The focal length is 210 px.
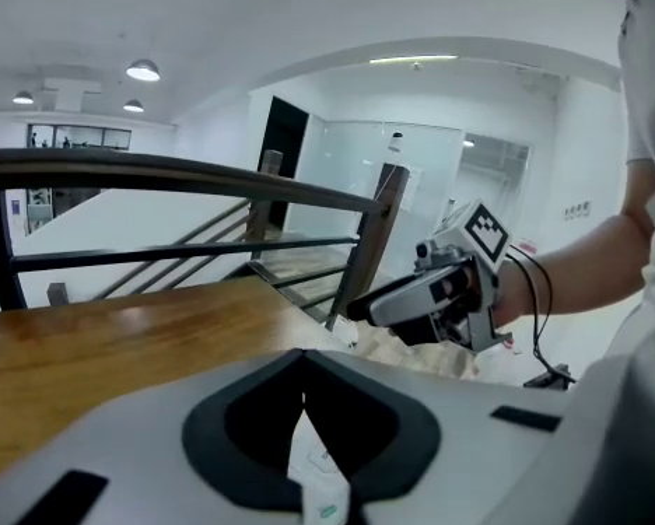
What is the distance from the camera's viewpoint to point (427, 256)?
26.5cm

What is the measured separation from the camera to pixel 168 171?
0.355 m

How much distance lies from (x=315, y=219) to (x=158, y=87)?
15.968 ft

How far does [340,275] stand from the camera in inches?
110.79

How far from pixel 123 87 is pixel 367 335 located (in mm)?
6686

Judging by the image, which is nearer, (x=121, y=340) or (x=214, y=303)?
(x=121, y=340)

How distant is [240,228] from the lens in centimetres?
221.2

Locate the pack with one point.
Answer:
(319, 486)

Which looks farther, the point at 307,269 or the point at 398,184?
the point at 307,269

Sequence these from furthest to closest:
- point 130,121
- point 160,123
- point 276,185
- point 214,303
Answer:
1. point 160,123
2. point 130,121
3. point 276,185
4. point 214,303

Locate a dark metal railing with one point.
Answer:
[123,171]

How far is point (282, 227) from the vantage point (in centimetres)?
421.2

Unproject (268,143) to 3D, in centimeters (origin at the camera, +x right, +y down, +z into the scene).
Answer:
(-98.8, -206.6, 322.4)

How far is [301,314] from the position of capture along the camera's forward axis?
19.68 inches

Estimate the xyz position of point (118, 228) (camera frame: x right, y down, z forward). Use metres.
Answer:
(-1.718, -0.254, 1.236)

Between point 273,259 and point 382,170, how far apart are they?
1894mm

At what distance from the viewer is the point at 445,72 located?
229.7 centimetres

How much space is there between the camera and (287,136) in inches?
134.83

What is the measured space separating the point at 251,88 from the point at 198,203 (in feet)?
6.143
